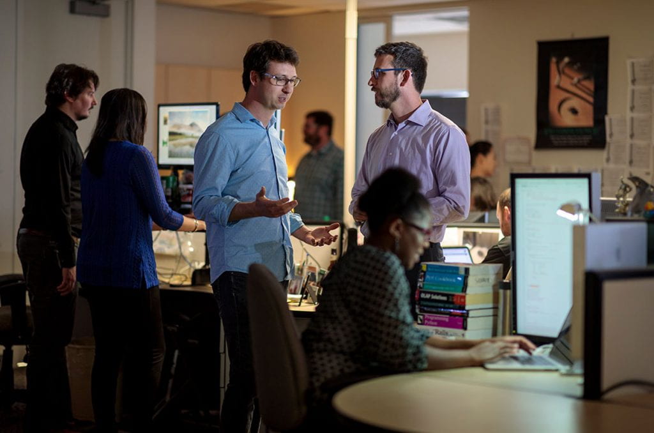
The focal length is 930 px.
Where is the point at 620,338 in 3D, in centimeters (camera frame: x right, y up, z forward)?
(68, -28, 214)

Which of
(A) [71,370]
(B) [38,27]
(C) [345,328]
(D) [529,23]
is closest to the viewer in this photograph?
(C) [345,328]

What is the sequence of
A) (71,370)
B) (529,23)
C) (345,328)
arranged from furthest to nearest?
(529,23), (71,370), (345,328)

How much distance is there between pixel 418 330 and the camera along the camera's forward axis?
96.0 inches

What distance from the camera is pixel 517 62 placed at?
7.90 m

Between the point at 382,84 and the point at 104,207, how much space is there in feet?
3.98

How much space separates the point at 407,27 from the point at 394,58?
7603 millimetres

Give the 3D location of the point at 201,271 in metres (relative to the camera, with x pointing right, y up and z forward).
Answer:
(-0.64, -0.28, 4.72)

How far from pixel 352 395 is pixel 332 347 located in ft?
0.86

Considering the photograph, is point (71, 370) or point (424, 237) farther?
point (71, 370)

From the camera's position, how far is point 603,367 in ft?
6.98

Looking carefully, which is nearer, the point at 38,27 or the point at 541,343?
the point at 541,343

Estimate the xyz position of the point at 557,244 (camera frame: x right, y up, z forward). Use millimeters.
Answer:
(673, -83, 2699)

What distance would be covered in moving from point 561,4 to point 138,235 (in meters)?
5.07

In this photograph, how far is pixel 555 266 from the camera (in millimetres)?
2703

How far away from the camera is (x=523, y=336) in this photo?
278cm

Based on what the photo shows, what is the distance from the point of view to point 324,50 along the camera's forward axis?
30.1 feet

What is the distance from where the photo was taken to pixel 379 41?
8.78 meters

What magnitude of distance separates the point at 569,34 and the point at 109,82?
12.1 feet

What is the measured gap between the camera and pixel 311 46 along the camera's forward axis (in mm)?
9289

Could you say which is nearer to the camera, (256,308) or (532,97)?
(256,308)

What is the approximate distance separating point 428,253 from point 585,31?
4.81 meters

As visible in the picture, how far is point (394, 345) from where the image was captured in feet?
7.54
